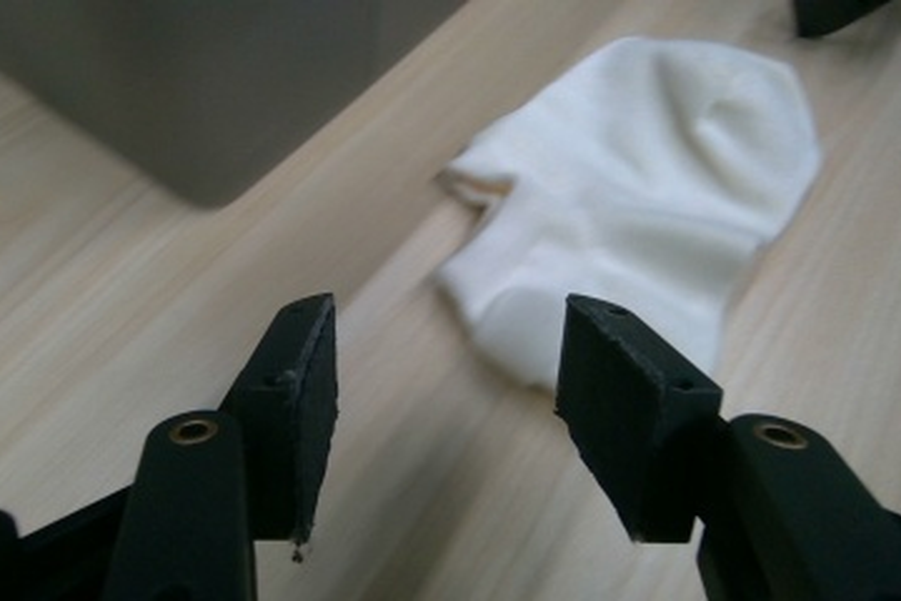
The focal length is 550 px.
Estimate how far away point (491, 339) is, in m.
0.141
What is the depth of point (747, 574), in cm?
6.1
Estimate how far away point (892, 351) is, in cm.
15.0
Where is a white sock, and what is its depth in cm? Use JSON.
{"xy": [636, 181], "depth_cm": 17.1}
